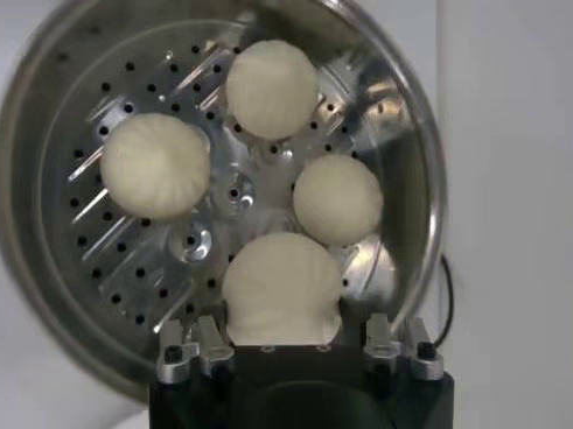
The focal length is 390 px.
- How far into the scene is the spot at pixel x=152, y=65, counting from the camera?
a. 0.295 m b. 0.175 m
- a.
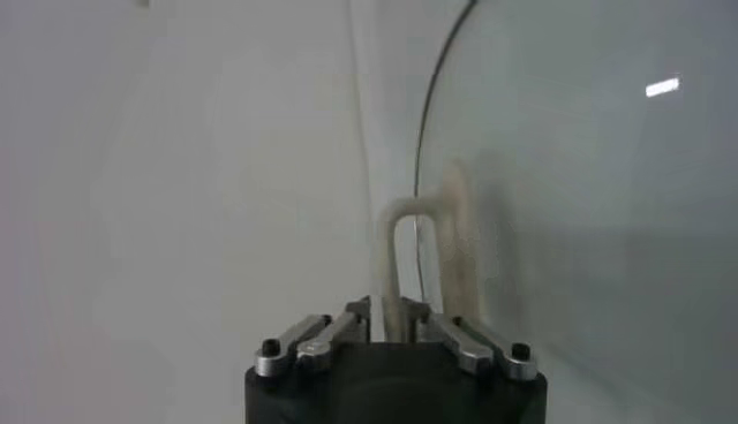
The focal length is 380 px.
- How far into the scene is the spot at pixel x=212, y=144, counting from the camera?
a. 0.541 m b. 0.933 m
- a.
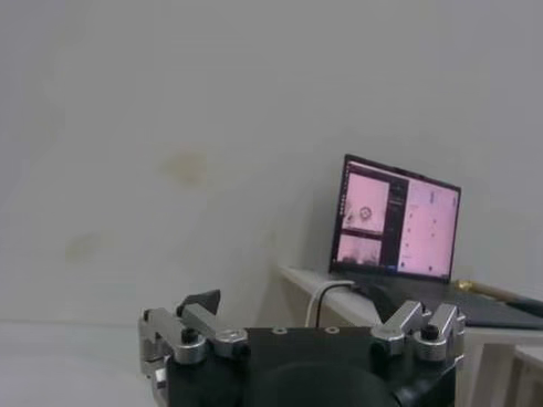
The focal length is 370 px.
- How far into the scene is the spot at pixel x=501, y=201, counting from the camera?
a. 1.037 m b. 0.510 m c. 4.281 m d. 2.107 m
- a.
